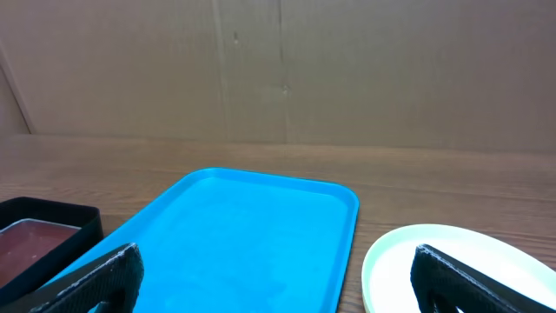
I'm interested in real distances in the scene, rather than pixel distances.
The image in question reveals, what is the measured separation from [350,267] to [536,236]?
0.231m

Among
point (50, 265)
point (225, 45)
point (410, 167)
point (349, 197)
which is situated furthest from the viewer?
point (225, 45)

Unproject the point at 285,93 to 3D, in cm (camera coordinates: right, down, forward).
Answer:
(2.1, -13.4, 61.2)

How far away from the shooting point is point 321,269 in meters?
0.312

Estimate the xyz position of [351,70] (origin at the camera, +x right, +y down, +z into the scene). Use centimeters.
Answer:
(15.0, -16.7, 55.7)

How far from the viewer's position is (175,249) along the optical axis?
1.174 ft

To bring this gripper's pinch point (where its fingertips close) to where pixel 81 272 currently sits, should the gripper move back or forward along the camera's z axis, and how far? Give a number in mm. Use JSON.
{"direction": "back", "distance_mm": 25}

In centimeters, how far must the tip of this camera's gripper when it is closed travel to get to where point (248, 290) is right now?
22.9

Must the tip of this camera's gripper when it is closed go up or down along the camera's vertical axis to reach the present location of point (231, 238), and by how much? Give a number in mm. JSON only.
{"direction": "down", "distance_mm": 74}

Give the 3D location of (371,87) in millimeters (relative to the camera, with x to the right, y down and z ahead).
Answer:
(191, -135, 559)

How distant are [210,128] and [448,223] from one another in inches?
20.99

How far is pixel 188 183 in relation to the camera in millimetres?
495

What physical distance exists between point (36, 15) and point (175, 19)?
1.308 feet

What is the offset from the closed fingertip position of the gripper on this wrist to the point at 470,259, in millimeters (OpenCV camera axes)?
(208, 76, 202)

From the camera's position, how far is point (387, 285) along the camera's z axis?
28.0cm

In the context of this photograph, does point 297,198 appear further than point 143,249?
Yes

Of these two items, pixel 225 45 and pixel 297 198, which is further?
pixel 225 45

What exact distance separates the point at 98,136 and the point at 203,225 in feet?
1.977

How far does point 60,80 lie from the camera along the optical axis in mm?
766

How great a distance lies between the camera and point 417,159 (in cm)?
53.1

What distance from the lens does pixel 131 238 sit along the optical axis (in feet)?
1.254

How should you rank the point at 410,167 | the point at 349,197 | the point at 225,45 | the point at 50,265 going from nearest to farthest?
the point at 50,265
the point at 349,197
the point at 410,167
the point at 225,45

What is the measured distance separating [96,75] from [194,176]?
0.457m

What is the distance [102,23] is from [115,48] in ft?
0.190

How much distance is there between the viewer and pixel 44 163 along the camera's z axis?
65.6 cm

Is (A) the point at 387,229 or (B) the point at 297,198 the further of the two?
(B) the point at 297,198

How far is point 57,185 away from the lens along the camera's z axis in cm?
54.7
